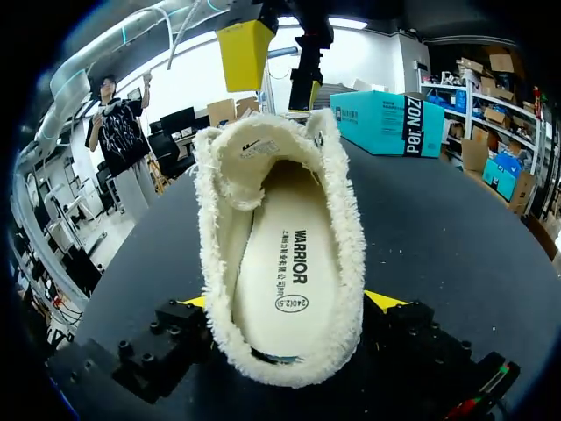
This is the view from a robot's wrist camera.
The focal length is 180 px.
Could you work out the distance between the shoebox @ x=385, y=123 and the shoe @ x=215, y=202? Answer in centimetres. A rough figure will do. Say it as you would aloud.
thirty-eight centimetres
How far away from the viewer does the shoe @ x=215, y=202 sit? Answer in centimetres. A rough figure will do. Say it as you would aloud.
nine centimetres
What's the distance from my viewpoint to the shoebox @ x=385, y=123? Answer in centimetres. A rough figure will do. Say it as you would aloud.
thirty-one centimetres
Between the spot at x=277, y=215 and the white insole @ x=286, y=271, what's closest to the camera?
the white insole @ x=286, y=271
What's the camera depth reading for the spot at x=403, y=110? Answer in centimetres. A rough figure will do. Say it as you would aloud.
twenty-nine centimetres
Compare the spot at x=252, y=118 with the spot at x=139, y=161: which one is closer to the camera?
the spot at x=252, y=118
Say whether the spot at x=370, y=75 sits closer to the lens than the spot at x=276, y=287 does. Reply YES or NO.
NO
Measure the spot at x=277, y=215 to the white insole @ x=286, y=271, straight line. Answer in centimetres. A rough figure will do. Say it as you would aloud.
five centimetres
